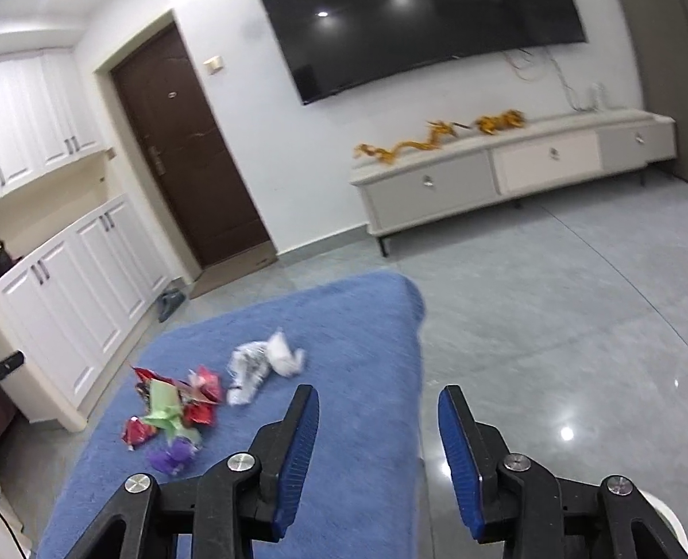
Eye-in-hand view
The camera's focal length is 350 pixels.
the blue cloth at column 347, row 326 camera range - 48 centimeters.
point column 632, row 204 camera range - 128 centimeters.
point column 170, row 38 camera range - 199 centimeters.
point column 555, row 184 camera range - 146 centimeters.
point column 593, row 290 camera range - 96 centimeters.
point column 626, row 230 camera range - 114 centimeters.
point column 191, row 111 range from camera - 228 centimeters.
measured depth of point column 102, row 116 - 206 centimeters.
